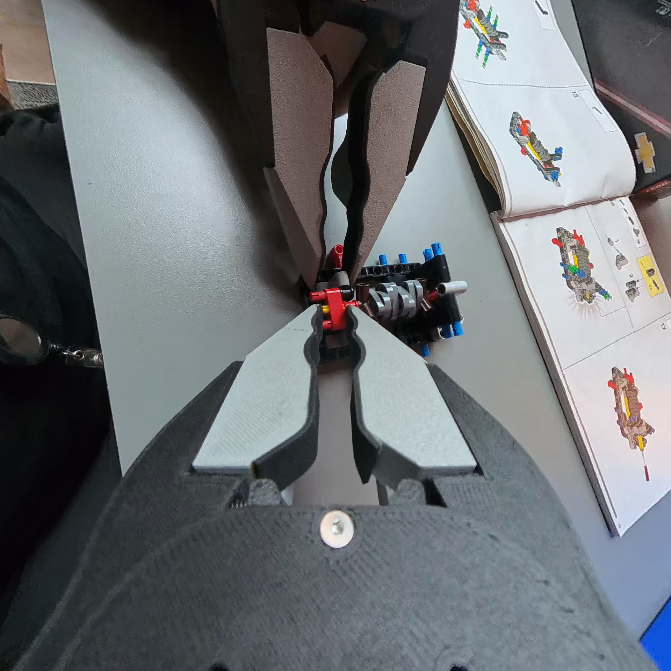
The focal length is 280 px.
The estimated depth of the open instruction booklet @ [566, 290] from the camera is 24.0 centimetres.
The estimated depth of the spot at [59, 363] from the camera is 17.1 centimetres.
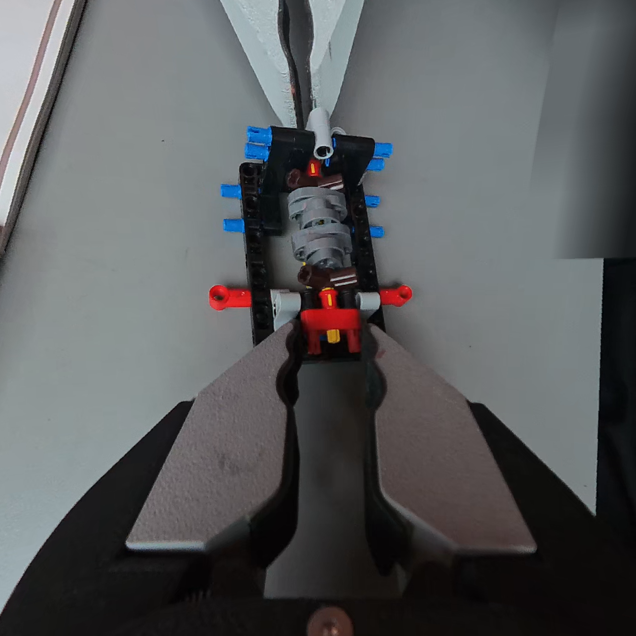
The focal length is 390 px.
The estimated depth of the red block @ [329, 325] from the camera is 14.3 centimetres.
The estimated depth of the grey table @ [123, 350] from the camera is 14.8 centimetres.
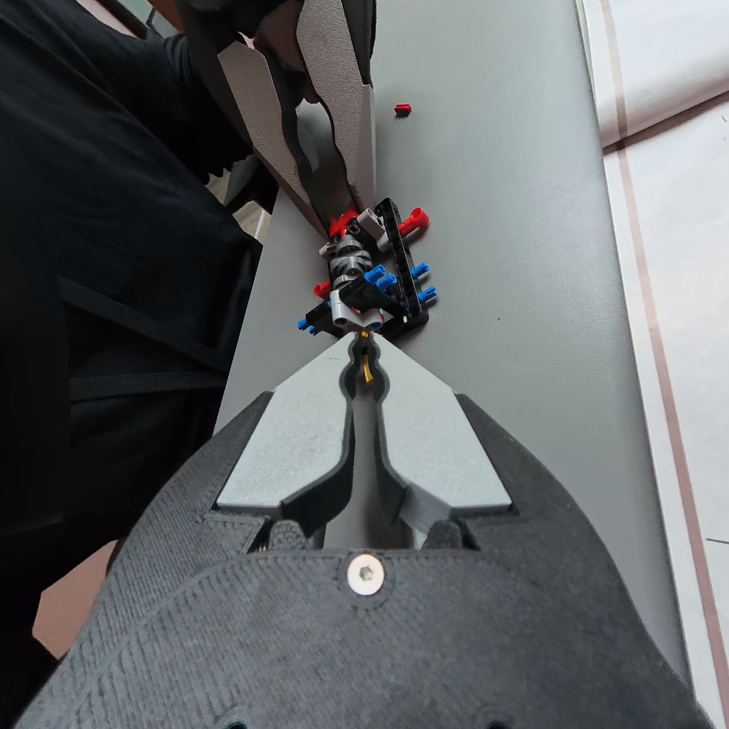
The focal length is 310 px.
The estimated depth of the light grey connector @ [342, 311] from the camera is 14.2 centimetres.
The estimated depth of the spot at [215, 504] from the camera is 6.4 centimetres.
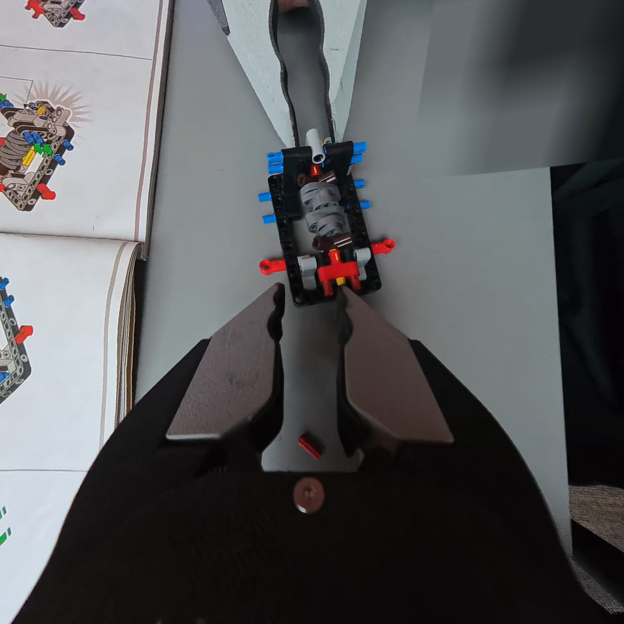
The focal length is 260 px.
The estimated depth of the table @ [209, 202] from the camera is 17.1 centimetres.
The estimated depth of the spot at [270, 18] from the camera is 12.8 centimetres.
